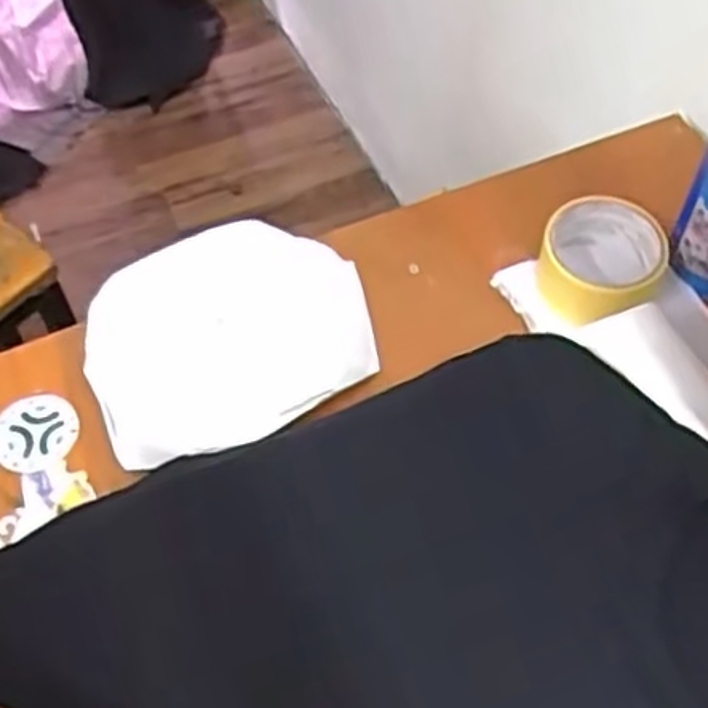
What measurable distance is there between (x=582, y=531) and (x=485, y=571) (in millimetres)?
55

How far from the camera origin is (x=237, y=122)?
2.02 m

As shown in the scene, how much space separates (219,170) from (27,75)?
429 mm

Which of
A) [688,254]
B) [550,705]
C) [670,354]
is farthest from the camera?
[688,254]

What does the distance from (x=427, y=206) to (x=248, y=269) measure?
0.547ft

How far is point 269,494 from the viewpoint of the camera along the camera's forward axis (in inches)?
21.05

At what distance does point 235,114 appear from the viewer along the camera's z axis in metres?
2.03

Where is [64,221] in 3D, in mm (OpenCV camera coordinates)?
(-541, -249, 1814)

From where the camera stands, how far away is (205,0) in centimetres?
227.9

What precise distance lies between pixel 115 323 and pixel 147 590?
233 millimetres

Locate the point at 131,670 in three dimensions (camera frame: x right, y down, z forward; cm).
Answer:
(-11.3, 16.1, 50.4)

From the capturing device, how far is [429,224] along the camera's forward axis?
77.2cm

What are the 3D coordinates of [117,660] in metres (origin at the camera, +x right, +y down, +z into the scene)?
(-0.121, 0.156, 0.506)

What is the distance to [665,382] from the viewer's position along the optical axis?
2.087 ft

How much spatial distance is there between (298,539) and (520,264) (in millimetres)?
318

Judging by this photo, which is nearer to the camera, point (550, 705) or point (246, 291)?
point (550, 705)

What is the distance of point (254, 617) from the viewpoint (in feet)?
1.69

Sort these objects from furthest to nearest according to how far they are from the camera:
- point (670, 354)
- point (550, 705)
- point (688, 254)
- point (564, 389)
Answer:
point (688, 254) → point (670, 354) → point (564, 389) → point (550, 705)

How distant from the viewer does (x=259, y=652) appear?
1.672ft

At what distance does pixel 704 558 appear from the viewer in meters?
0.51

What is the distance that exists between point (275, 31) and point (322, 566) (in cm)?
181.2

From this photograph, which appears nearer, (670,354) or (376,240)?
(670,354)

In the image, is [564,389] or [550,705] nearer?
[550,705]
